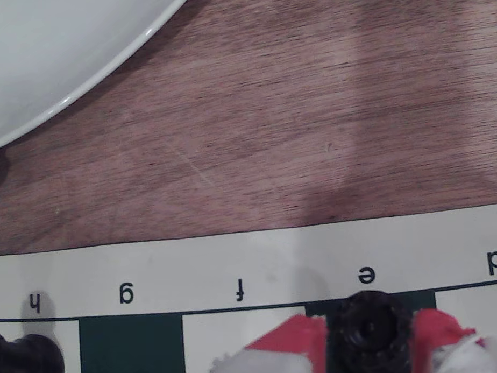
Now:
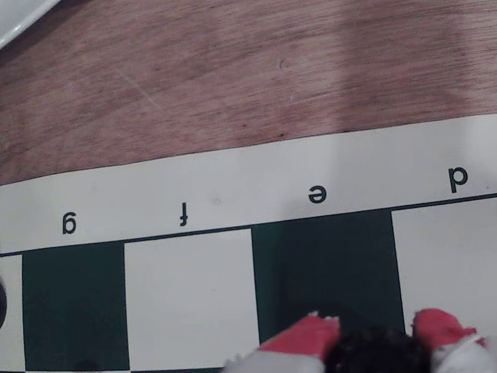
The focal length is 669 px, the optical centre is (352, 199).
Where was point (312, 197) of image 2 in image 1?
[362, 278]
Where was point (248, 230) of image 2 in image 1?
[302, 307]
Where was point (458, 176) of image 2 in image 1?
[495, 260]
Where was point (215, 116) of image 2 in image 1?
[267, 196]
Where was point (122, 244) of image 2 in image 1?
[180, 316]
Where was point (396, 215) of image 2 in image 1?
[439, 296]
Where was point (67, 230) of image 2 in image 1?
[124, 299]
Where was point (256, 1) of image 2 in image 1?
[304, 82]
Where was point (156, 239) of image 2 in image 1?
[214, 312]
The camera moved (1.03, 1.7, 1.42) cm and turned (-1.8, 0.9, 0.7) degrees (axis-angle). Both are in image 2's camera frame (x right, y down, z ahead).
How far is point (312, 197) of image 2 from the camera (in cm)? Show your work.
In image 1: (362, 278)
Lens distortion: small
With the camera's turn undone = (362, 278) rotated by (1.8, -0.9, -0.7) degrees = (352, 257)
Disparity in y = 257 - 197 = 60 px
Pixels from centre = 257 - 199 = 58 px
Depth = (focal length * move down - pixels from centre * move ahead) / disparity = (669 * 1.7 - 58 * 1.42) / 60 = (1137.3 - 82.36) / 60 = 1054.94 / 60 = 17.6 cm
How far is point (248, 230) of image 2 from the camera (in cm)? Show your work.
In image 1: (302, 307)
Lens distortion: small
With the camera's turn undone = (302, 307) rotated by (1.8, -0.9, -0.7) degrees = (293, 286)
Disparity in y = 286 - 230 = 56 px
Pixels from centre = 286 - 199 = 87 px
Depth = (focal length * move down - pixels from centre * move ahead) / disparity = (669 * 1.7 - 87 * 1.42) / 56 = (1137.3 - 123.54) / 56 = 1013.76 / 56 = 18.1 cm
